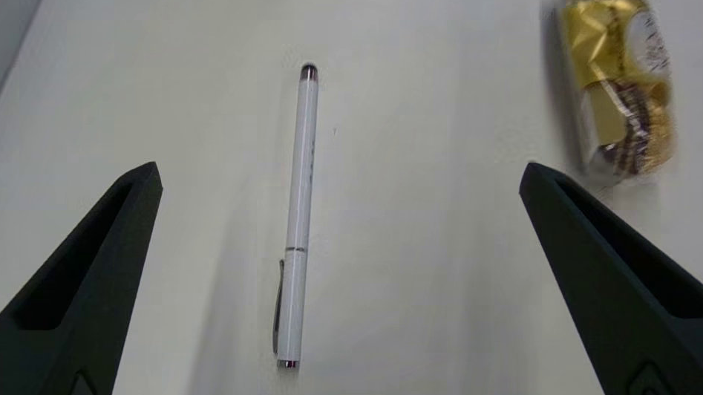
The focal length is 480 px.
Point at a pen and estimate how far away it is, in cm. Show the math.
Pixel: (302, 163)
Opposite edges: (286, 368), (310, 63)
Apparent size = √((310 − 286)² + (368 − 63)²) = 306 px
True size ≈ 14.1 cm
Distance = focal length × true size ÷ apparent size = 480 × 14.1 ÷ 306 = 22.1 cm
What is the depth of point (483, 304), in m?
0.20
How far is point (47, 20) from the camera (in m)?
0.26
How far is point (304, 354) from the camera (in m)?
0.20
